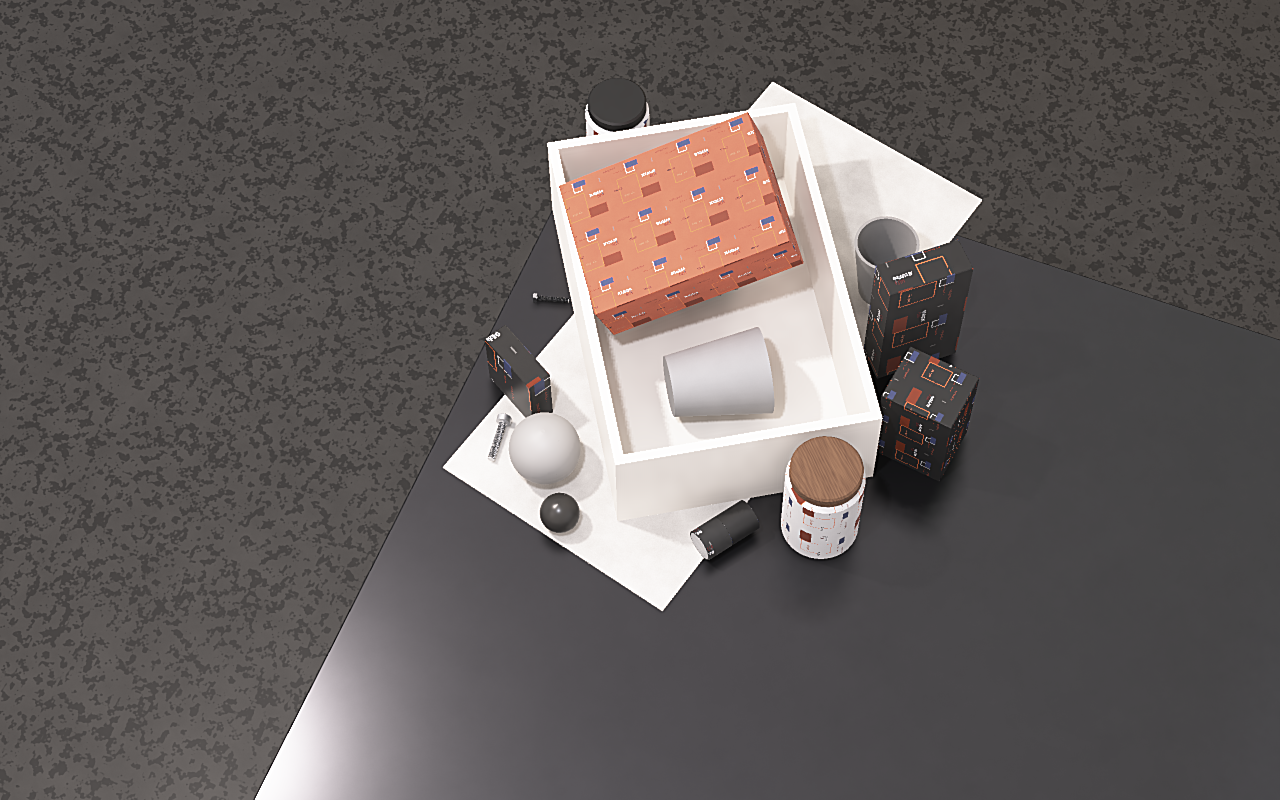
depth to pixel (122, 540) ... 3.2m
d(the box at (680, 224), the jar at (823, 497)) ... 0.3m
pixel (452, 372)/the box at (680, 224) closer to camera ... the box at (680, 224)
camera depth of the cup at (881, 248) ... 2.4m
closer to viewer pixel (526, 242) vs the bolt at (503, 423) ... the bolt at (503, 423)
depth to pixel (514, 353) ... 2.3m
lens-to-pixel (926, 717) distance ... 2.2m
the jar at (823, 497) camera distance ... 2.2m
